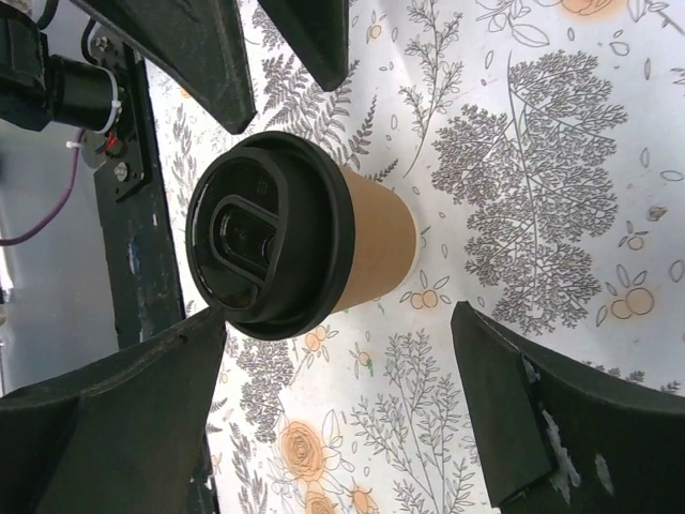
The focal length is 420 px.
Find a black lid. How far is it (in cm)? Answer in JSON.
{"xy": [264, 286], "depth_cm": 14.9}
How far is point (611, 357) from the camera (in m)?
0.182
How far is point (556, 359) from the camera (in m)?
0.095
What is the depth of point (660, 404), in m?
0.066
